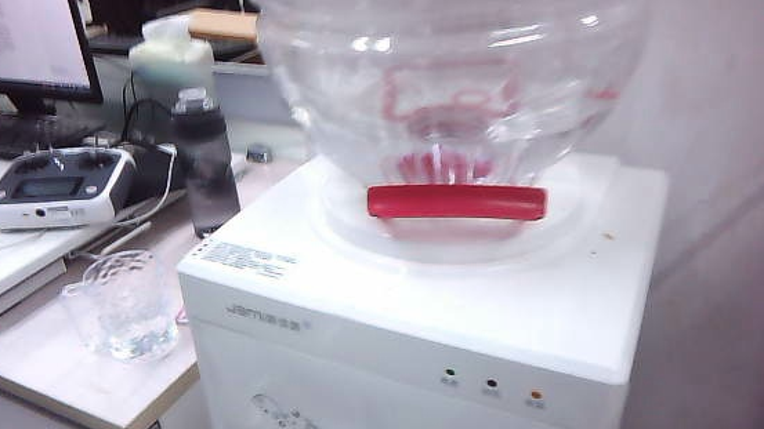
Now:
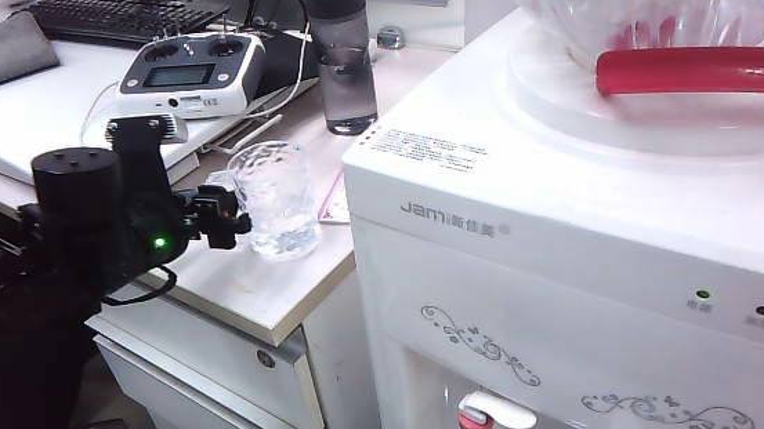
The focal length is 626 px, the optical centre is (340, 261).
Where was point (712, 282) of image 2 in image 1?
[454, 362]
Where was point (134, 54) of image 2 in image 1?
[5, 166]
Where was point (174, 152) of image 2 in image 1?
[40, 258]
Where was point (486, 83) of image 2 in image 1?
[305, 204]
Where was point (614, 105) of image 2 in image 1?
[390, 226]
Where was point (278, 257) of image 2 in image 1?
[137, 359]
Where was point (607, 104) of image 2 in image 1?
[385, 224]
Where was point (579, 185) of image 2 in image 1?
[362, 288]
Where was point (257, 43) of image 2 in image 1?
[127, 158]
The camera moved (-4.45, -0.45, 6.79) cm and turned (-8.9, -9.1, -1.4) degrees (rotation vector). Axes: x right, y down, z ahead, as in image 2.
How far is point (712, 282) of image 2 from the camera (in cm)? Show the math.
Match in image 1: (454, 362)
Lens distortion: small
Corrected for the turn = (454, 362) rotated by (8.9, 9.1, 1.4) degrees = (557, 270)
Shift in x = 557 − 712 = -155 px
Pixels from centre = 557 − 340 = 217 px
Depth = (focal length × move right − pixels from centre × move ahead) ÷ shift = (626 × (-4.45) − 217 × 6.79) ÷ (-155) = (-2785.7 − 1473.43) ÷ (-155) = -4259.13 ÷ (-155) = 27.5 cm
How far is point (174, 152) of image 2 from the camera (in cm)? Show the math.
Match in image 1: (40, 258)
Lens distortion: small
Corrected for the turn = (40, 258) rotated by (8.9, 9.1, 1.4) degrees = (153, 157)
Shift in x = 153 − 174 = -21 px
Pixels from centre = 153 − 340 = -187 px
Depth = (focal length × move right − pixels from centre × move ahead) ÷ shift = (626 × (-4.45) − (-187) × 6.79) ÷ (-21) = (-2785.7 − (-1269.73)) ÷ (-21) = -1515.97 ÷ (-21) = 72.2 cm
